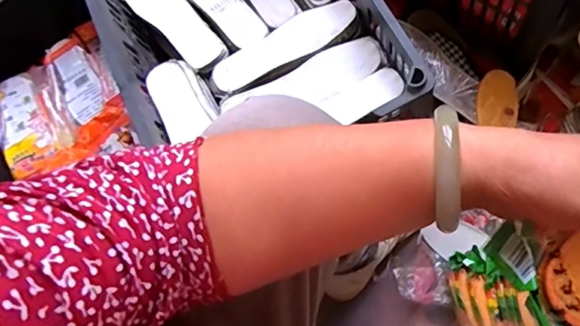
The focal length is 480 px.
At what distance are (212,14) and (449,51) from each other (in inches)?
15.87

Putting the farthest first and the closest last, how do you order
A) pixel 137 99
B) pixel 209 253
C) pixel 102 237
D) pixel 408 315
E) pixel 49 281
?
pixel 408 315 → pixel 137 99 → pixel 209 253 → pixel 102 237 → pixel 49 281

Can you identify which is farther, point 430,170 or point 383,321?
point 383,321

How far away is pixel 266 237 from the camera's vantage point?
292mm

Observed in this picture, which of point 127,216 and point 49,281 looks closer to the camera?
point 49,281

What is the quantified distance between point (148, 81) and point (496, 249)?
1.783 feet

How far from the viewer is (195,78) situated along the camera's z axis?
0.72 metres

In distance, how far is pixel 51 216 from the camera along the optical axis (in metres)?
0.26

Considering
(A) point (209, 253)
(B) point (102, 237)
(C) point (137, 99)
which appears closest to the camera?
(B) point (102, 237)

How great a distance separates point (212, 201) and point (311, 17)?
47.9cm

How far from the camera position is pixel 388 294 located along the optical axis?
0.77 metres

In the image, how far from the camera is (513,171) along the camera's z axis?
0.799 ft

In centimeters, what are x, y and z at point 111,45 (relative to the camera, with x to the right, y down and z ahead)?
(-22.9, -15.9, 67.4)

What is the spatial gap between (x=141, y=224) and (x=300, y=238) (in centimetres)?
8.6

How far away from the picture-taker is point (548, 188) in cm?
23.3

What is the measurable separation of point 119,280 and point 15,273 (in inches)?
1.93

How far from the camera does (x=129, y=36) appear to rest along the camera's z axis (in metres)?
0.75

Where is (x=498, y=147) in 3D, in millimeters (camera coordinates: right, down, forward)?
(115, -8, 252)

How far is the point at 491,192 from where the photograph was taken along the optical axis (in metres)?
0.25

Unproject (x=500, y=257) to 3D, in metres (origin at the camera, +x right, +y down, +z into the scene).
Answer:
(0.127, 0.057, 0.283)

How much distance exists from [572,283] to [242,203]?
0.19m

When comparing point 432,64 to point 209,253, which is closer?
point 209,253

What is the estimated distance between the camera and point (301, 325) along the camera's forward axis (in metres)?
0.43
